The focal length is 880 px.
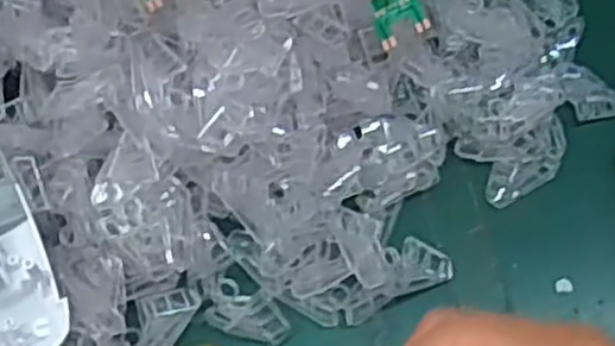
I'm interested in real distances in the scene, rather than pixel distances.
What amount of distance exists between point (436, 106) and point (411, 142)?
0.077 feet

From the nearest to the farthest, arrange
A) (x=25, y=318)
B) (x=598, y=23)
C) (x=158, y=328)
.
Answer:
(x=25, y=318) < (x=158, y=328) < (x=598, y=23)

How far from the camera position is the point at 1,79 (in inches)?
16.11

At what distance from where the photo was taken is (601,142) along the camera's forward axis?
461 mm

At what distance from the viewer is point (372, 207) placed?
1.426 feet

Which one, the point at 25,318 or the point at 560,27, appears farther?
the point at 560,27

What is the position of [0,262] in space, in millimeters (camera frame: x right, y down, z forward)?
(-132, 38, 372)

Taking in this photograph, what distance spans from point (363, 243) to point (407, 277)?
1.15 inches

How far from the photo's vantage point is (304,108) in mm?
413

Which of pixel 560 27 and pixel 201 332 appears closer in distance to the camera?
pixel 201 332

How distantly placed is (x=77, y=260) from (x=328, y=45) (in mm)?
153

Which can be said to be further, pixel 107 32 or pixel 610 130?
pixel 610 130

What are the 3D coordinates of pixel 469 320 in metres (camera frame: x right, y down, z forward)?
(0.051, 0.047, 0.280)

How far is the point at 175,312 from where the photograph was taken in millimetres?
399

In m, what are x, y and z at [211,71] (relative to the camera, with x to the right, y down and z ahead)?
(-0.043, -0.044, 0.391)

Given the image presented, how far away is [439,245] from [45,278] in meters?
0.187

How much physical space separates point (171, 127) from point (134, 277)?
0.224ft

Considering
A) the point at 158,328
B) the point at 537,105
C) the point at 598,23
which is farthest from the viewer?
the point at 598,23

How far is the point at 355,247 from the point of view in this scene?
405 millimetres

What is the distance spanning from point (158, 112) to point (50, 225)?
0.072 metres

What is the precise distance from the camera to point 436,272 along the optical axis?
424 mm

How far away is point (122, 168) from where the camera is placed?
39.1cm

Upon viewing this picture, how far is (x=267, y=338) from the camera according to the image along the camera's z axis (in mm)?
406
